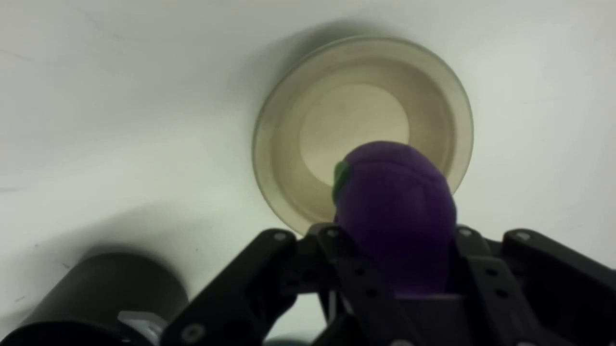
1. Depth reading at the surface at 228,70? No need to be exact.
0.26 metres, roughly.
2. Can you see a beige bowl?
yes
